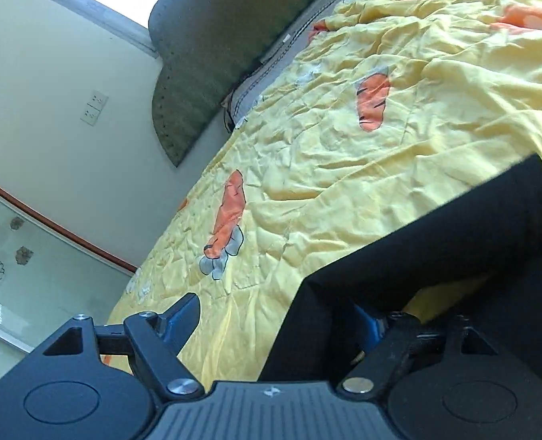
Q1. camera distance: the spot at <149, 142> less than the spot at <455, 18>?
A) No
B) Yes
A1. A

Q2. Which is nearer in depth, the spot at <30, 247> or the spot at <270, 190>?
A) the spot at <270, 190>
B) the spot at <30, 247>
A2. A

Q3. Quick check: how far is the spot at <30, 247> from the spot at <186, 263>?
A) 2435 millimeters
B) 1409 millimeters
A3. B

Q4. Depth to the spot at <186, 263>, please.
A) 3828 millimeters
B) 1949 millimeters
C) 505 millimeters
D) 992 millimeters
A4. C

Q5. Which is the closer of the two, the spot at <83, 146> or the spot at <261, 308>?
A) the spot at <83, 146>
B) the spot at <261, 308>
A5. B

